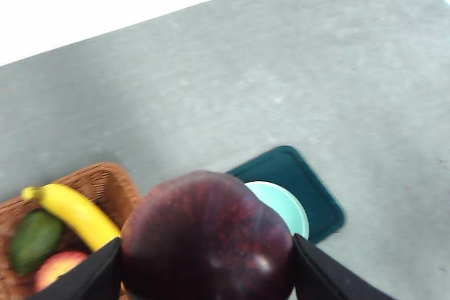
**Question:** If the camera fired its flash, would the green fruit at 34,239 catch less of that light than the glossy dark maroon plum?
**Answer:** yes

**Question:** An arm moving in from the image's left side grabs the first object it reaches horizontally. Which is it, the green fruit at 34,239 or the glossy dark maroon plum?
**Answer:** the green fruit

**Question:** After rotating this photo by 180 degrees, is the glossy dark maroon plum to the left or right of the green fruit at 34,239?
**Answer:** left

**Question:** Would turning the camera left reduce the error in centring the wicker basket at 106,180?
**Answer:** yes

